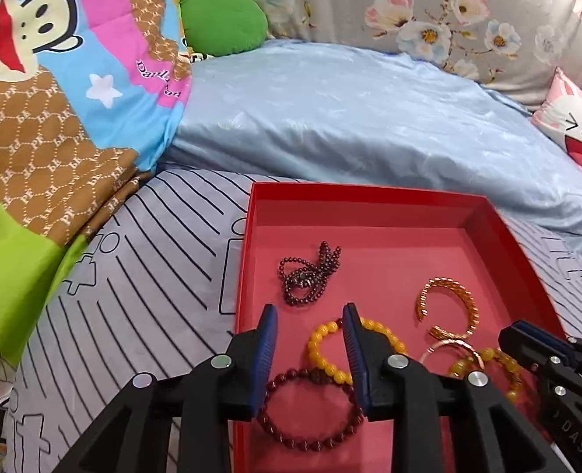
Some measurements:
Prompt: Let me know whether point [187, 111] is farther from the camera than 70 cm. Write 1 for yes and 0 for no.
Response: 0

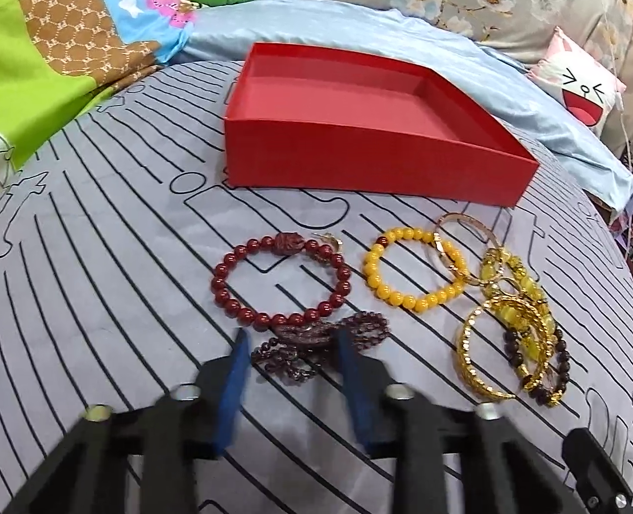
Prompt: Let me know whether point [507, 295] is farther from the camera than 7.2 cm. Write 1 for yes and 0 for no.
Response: 1

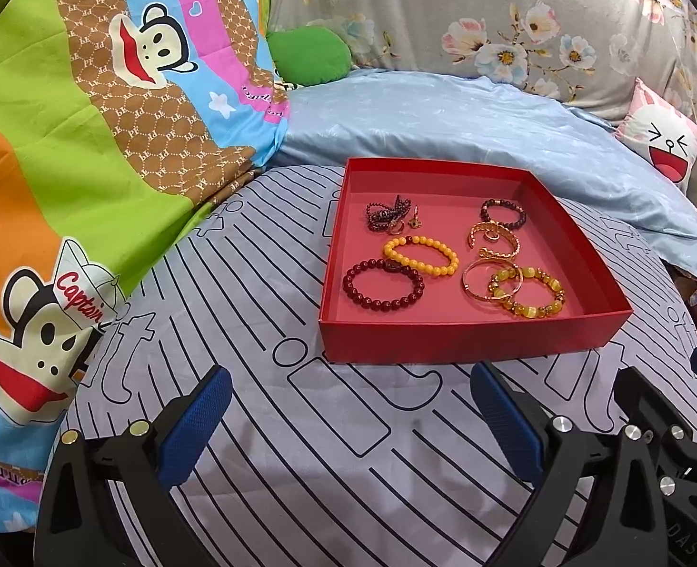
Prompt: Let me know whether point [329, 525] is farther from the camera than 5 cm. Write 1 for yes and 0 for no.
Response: 1

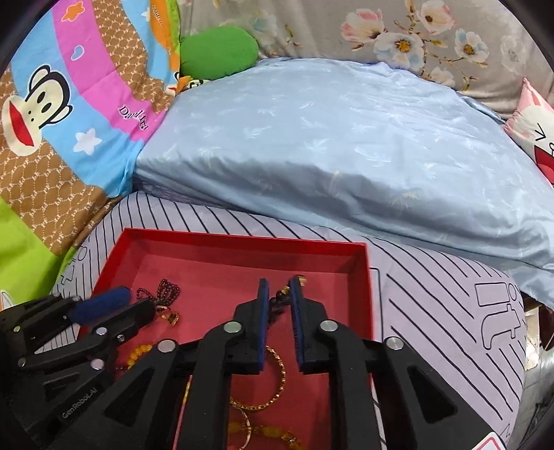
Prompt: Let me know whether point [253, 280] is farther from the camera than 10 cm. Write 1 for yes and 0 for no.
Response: 1

